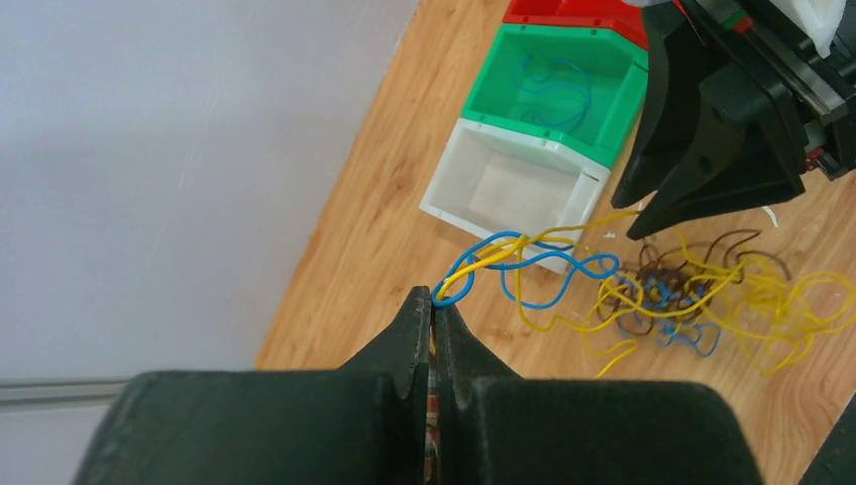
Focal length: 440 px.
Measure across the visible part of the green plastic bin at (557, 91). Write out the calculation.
True size ≈ 12.1 cm
Opposite edges: (542, 137), (579, 28)
Size in the image = √((579 − 542)² + (137 − 28)²) = 115 px
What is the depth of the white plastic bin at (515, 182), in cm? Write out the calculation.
True size ≈ 18.5 cm
Opposite edges: (442, 156), (587, 220)
Size in the image = √((587 − 442)² + (220 − 156)²) = 158 px
Distance = focal length × true size / size in the image = 440 × 18.5 / 158 = 51.5 cm
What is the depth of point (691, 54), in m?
0.17
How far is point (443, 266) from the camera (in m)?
0.59
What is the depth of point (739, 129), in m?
0.15
